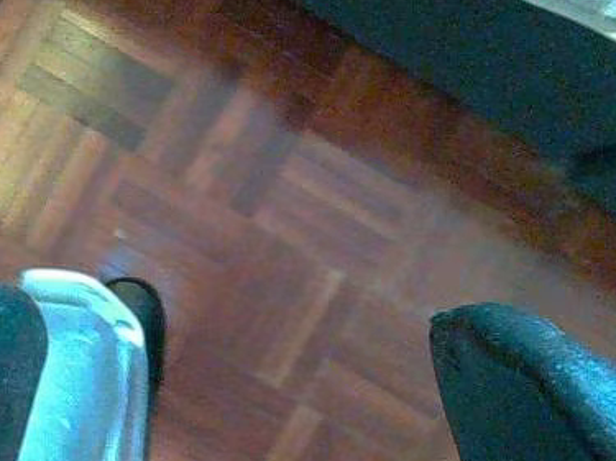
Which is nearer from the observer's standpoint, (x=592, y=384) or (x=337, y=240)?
(x=592, y=384)

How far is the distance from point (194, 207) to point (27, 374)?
1.823 ft

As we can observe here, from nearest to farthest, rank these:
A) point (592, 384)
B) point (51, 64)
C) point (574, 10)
point (592, 384) < point (574, 10) < point (51, 64)

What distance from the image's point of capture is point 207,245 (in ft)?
2.097

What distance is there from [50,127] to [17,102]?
0.038 metres

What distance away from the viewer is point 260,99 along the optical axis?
654 mm

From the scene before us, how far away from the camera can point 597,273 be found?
71.3 centimetres

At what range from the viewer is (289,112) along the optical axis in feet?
2.162

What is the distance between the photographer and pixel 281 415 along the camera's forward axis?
2.138 ft

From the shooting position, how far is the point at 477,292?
0.693 metres

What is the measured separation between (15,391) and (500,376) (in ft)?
0.199

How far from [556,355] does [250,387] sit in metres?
0.592

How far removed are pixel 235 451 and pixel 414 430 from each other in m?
0.182

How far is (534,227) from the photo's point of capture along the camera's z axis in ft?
2.304

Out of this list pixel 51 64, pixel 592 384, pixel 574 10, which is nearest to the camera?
pixel 592 384

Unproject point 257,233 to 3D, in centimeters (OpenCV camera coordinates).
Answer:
(-5.0, 0.4, 64.8)

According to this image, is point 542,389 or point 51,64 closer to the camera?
point 542,389

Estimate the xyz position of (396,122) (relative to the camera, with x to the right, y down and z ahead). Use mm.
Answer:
(85, -105, 679)

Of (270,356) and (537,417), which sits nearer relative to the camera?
(537,417)

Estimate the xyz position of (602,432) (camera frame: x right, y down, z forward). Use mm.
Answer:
(28, 20, 67)

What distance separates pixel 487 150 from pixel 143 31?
355mm

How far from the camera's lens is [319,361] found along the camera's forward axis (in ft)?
2.165

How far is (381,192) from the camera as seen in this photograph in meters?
0.674
